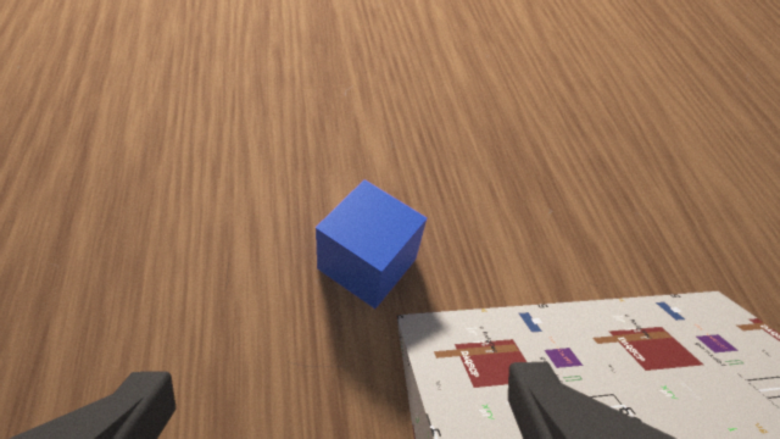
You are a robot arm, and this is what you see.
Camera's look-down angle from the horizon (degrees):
54
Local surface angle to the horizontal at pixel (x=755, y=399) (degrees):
31
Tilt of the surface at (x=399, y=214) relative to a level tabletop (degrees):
0
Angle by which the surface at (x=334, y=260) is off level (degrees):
90
